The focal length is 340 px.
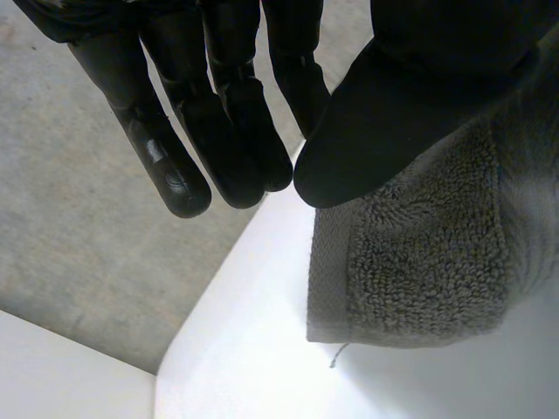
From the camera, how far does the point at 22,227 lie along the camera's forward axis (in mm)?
466

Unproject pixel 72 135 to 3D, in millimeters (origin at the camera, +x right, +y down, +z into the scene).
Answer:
(-288, -106, 471)

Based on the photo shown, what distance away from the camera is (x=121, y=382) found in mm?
469

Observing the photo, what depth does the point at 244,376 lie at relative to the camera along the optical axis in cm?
31.6

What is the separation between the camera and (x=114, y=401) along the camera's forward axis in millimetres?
427

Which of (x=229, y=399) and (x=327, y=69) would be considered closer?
(x=229, y=399)

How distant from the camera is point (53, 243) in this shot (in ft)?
1.577

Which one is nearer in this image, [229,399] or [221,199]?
[229,399]

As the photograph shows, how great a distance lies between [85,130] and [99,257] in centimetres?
18.4

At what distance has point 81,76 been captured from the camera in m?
0.466

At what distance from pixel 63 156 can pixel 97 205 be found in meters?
0.080

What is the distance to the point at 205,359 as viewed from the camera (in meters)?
0.406

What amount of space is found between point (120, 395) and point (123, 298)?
136mm

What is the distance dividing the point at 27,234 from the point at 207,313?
10.69 inches

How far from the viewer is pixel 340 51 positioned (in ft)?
1.886

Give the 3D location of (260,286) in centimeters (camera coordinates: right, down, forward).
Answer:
(-2.3, 8.6, 39.7)

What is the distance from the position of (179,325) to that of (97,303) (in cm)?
12.6

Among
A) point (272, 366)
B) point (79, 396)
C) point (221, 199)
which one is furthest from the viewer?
point (221, 199)

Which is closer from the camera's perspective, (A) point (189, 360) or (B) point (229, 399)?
(B) point (229, 399)

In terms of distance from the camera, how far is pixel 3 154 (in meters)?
0.449

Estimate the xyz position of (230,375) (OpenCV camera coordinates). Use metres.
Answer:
(-0.050, 0.162, 0.338)

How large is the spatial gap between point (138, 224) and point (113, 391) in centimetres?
22.7

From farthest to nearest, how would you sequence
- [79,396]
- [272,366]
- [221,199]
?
1. [221,199]
2. [79,396]
3. [272,366]
